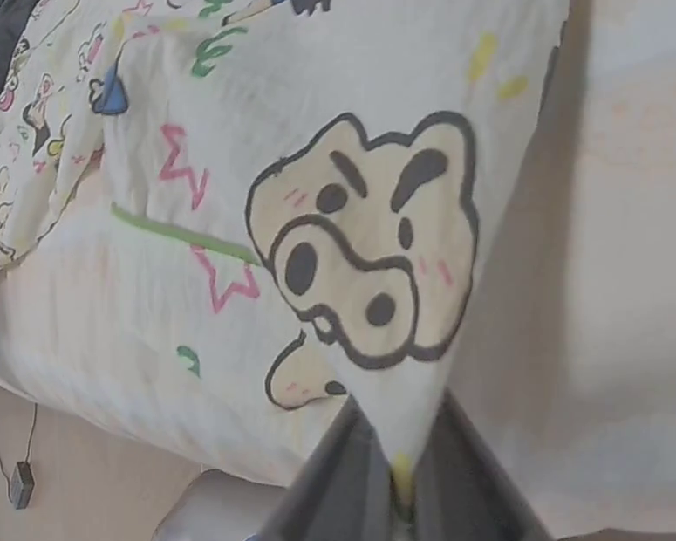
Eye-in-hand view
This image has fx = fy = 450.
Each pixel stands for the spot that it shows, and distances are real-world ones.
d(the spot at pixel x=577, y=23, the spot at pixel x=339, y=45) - 4.9 centimeters.
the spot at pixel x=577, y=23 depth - 7.2 centimeters.
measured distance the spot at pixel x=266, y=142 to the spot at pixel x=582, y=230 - 6.4 centimeters.
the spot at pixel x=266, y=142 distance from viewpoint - 8.8 centimeters.
